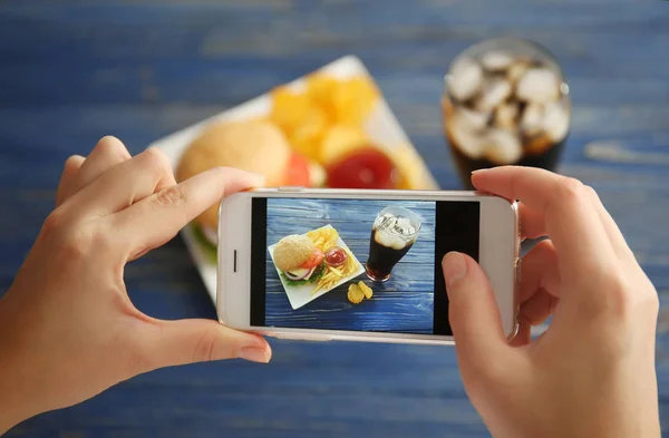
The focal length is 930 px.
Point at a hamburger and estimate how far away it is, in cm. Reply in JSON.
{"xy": [246, 157], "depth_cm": 60.8}
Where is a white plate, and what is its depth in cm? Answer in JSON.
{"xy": [261, 107], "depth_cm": 65.5}
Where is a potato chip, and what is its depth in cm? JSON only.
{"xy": [310, 134], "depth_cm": 64.2}
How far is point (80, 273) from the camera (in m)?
0.489
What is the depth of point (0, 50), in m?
0.685
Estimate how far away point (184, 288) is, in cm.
64.6
